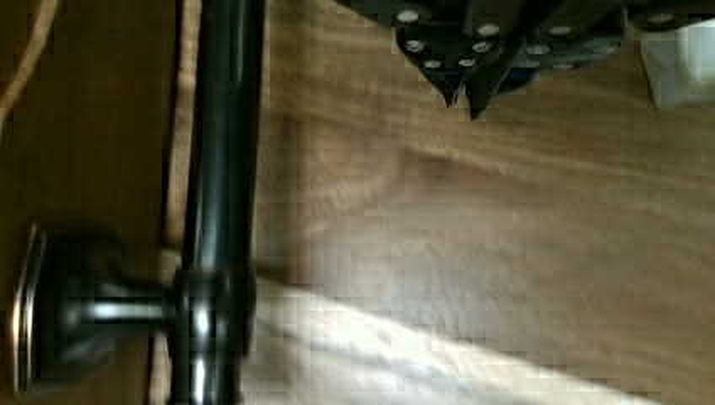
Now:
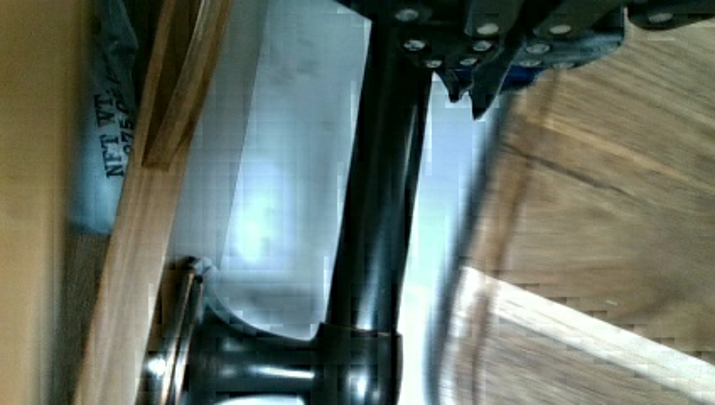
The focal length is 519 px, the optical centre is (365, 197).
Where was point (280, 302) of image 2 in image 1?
out of view
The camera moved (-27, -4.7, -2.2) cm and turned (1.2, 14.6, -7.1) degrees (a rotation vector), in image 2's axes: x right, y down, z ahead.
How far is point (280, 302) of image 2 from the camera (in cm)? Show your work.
Match in image 1: out of view, so can't triangulate
Estimated depth ≈ 22.0 cm
